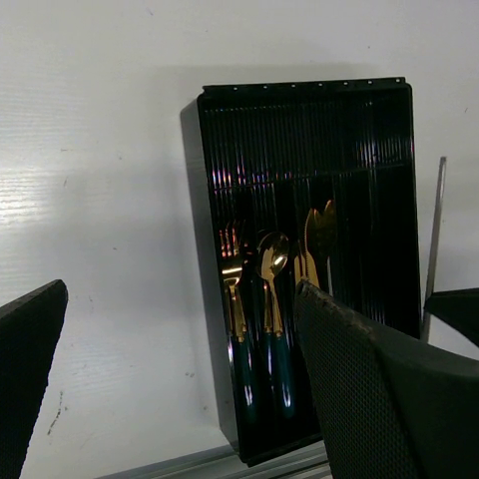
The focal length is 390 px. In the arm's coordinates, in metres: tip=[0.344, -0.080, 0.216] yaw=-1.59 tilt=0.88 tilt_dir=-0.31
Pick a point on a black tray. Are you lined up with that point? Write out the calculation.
Black tray: pixel (284, 149)
Going straight down, the gripper lands at: (111, 250)
Error right in the image ≈ 0.164 m
Error up in the image ≈ 0.097 m
Image right, in the arm's axes = (cos(yaw), sin(yaw)) = (cos(-1.59), sin(-1.59)) = (-0.019, -1.000)
Image up, in the arm's axes = (-sin(yaw), cos(yaw)) = (1.000, -0.019)
Move = error right × image right + error up × image up = 0.164 × (-0.019, -1.000) + 0.097 × (1.000, -0.019) = (0.094, -0.166) m
Target = tip + move = (0.344, -0.080) + (0.094, -0.166) = (0.438, -0.246) m
Distance to move = √(0.094² + (-0.166)²) = 0.191 m
Lined up (within 0.02 m)? 0.191 ≥ 0.02, so no
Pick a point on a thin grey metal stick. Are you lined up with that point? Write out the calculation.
Thin grey metal stick: pixel (432, 254)
Going straight down, the gripper lands at: (111, 250)
Error right in the image ≈ 0.376 m
Error up in the image ≈ -0.011 m
Image right, in the arm's axes = (cos(yaw), sin(yaw)) = (cos(-1.59), sin(-1.59)) = (-0.019, -1.000)
Image up, in the arm's axes = (-sin(yaw), cos(yaw)) = (1.000, -0.019)
Move = error right × image right + error up × image up = 0.376 × (-0.019, -1.000) + (-0.011) × (1.000, -0.019) = (-0.018, -0.376) m
Target = tip + move = (0.344, -0.080) + (-0.018, -0.376) = (0.326, -0.456) m
Distance to move = √((-0.018)² + (-0.376)²) = 0.376 m
Lined up (within 0.02 m)? 0.376 ≥ 0.02, so no
